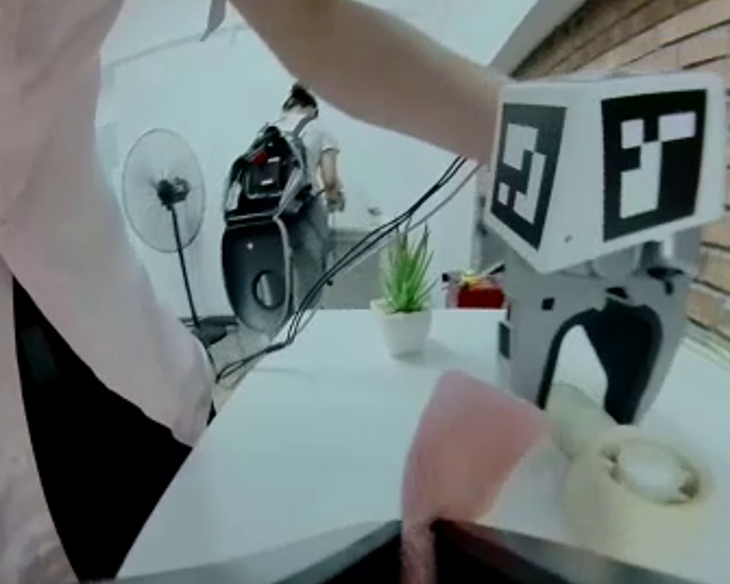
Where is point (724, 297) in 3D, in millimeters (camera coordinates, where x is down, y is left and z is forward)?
(-18, -486, 295)

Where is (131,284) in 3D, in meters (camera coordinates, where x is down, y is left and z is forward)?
(-0.012, 0.196, 0.257)

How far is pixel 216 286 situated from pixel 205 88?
133.1 centimetres

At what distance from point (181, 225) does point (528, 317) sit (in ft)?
7.94

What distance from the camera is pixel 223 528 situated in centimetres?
14.2

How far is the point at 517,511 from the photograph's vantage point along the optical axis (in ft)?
0.45

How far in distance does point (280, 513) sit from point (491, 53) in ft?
4.69

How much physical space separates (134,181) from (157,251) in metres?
0.52

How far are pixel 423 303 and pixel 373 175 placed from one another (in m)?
1.93

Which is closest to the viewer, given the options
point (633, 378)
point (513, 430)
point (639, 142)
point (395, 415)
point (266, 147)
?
point (639, 142)

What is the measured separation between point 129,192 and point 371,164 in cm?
169.1

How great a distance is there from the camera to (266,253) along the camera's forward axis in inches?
58.16

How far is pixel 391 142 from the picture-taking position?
204.0 centimetres

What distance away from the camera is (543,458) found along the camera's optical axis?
17.1cm

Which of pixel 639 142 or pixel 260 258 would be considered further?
pixel 260 258

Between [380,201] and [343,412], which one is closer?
[343,412]

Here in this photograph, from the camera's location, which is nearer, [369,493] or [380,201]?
[369,493]

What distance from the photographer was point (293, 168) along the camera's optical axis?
1.32 metres

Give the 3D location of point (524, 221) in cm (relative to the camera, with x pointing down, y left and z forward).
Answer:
(-2.9, -6.1, 11.9)

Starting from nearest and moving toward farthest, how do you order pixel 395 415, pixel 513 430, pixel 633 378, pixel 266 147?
pixel 513 430, pixel 633 378, pixel 395 415, pixel 266 147

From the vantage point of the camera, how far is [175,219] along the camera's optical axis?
6.875ft

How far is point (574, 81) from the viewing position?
0.277ft

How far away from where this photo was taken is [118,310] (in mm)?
232
